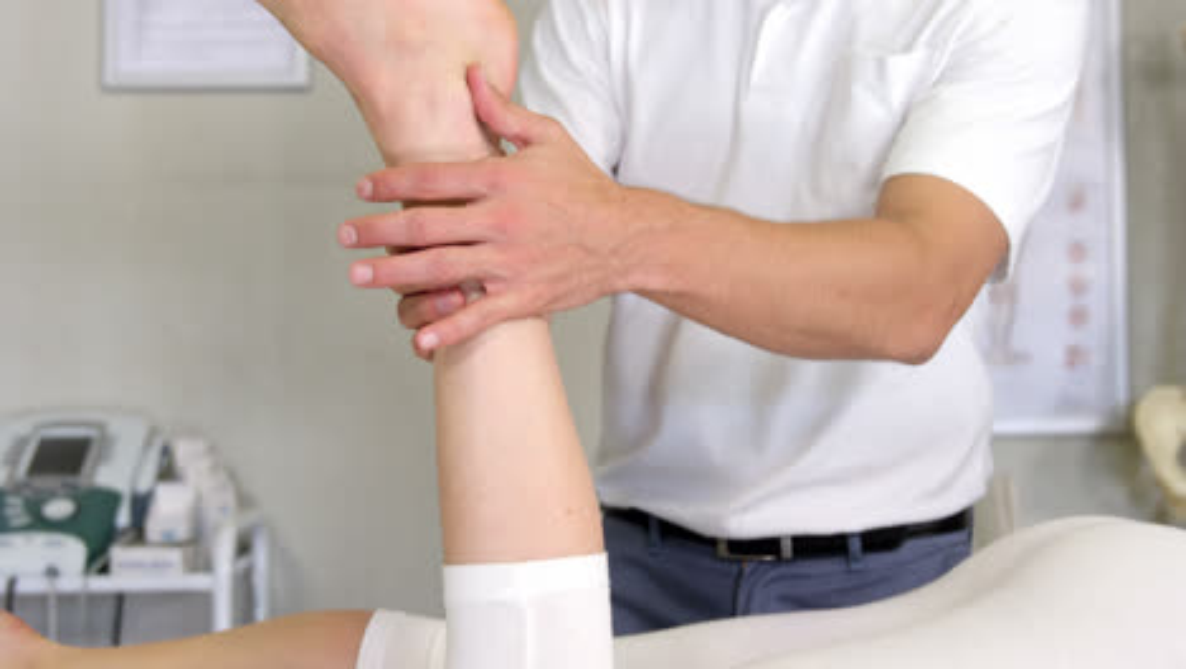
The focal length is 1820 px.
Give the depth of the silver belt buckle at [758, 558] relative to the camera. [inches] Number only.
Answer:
65
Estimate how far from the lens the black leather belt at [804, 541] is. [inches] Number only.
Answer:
65
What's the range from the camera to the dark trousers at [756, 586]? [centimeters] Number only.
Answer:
163
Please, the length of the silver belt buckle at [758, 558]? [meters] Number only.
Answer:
0.07
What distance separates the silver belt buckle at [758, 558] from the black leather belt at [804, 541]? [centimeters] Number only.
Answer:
4
